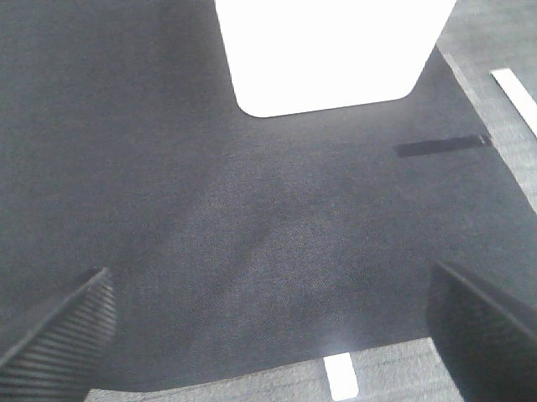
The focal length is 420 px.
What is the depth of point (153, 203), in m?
0.435
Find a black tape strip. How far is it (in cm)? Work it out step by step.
Location: (442, 145)
Opposite edges: (396, 151), (490, 139)
Size in pixels = √((490 − 396)² + (151 − 139)²) = 95 px
True size ≈ 10.8 cm
Depth = focal length × true size ÷ size in pixels = 420 × 10.8 ÷ 95 = 47.7 cm
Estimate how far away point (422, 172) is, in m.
0.451
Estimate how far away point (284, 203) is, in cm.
43.3
